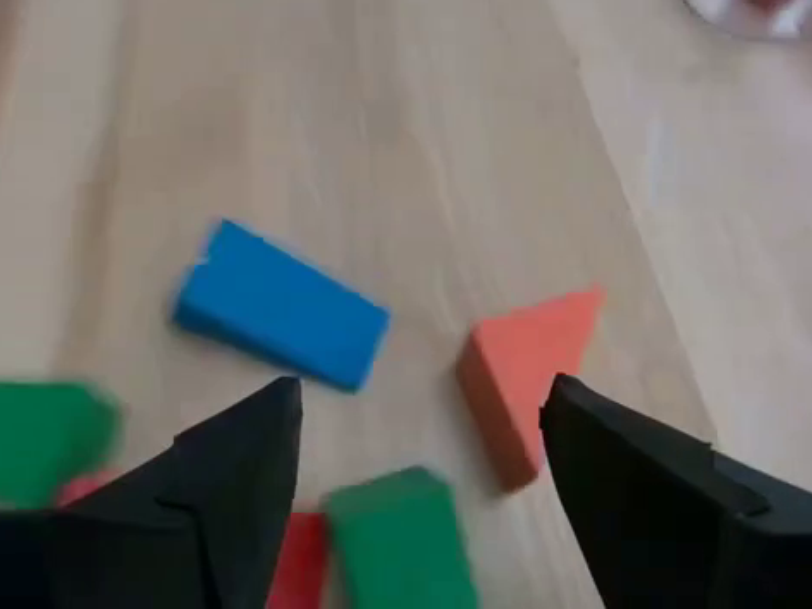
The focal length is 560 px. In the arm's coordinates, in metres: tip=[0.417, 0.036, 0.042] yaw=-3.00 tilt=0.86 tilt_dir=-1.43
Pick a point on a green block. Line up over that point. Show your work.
Green block: at (401, 539)
Going straight down, the gripper lands at: (413, 459)
Offset right in the picture ~ -0.005 m
Offset up in the picture ~ -0.023 m
Picture right, in the arm's axes = (cos(yaw), sin(yaw)) = (cos(-3.00), sin(-3.00)) = (-0.990, -0.141)
Picture up, in the arm's axes = (-sin(yaw), cos(yaw)) = (0.141, -0.990)
Move = offset right * picture right + offset up * picture up = -0.005 * (-0.990, -0.141) + (-0.023) * (0.141, -0.990) = (0.002, 0.023) m
Target = tip + move = (0.417, 0.036) + (0.002, 0.023) = (0.419, 0.059) m
Distance to move = sqrt(0.002**2 + 0.023**2) = 0.023 m
Lined up before moving (within 0.02 m)? 0.023 >= 0.02, so no
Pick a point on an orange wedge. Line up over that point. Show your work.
Orange wedge: at (527, 384)
Going straight down, the gripper lands at: (413, 459)
Offset right in the picture ~ 0.028 m
Offset up in the picture ~ 0.015 m
Picture right, in the arm's axes = (cos(yaw), sin(yaw)) = (cos(-3.00), sin(-3.00)) = (-0.990, -0.141)
Picture up, in the arm's axes = (-sin(yaw), cos(yaw)) = (0.141, -0.990)
Move = offset right * picture right + offset up * picture up = 0.028 * (-0.990, -0.141) + 0.015 * (0.141, -0.990) = (-0.026, -0.019) m
Target = tip + move = (0.417, 0.036) + (-0.026, -0.019) = (0.391, 0.017) m
Distance to move = sqrt((-0.026)**2 + (-0.019)**2) = 0.032 m
Lined up before moving (within 0.02 m)? 0.032 >= 0.02, so no
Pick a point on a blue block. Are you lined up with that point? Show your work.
Blue block: at (281, 307)
Going straight down, the gripper lands at: (413, 459)
Offset right in the picture ~ -0.037 m
Offset up in the picture ~ 0.037 m
Picture right, in the arm's axes = (cos(yaw), sin(yaw)) = (cos(-3.00), sin(-3.00)) = (-0.990, -0.141)
Picture up, in the arm's axes = (-sin(yaw), cos(yaw)) = (0.141, -0.990)
Move = offset right * picture right + offset up * picture up = -0.037 * (-0.990, -0.141) + 0.037 * (0.141, -0.990) = (0.042, -0.031) m
Target = tip + move = (0.417, 0.036) + (0.042, -0.031) = (0.459, 0.005) m
Distance to move = sqrt(0.042**2 + (-0.031)**2) = 0.052 m
Lined up (within 0.02 m)? 0.052 >= 0.02, so no
